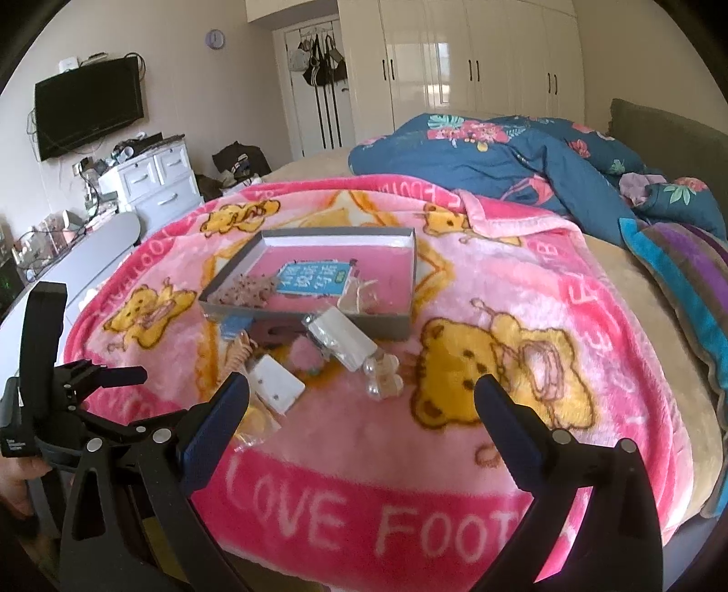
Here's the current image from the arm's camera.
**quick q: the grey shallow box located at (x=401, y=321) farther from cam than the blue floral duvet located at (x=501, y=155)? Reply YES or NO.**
NO

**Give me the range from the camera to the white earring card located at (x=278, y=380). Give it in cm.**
around 27.4cm

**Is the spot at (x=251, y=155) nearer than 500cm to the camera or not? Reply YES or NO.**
YES

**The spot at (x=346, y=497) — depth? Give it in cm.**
around 18.6cm

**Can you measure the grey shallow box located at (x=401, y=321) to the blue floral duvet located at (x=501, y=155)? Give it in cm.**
around 52.7cm

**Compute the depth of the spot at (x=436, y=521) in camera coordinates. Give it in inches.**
around 6.4in

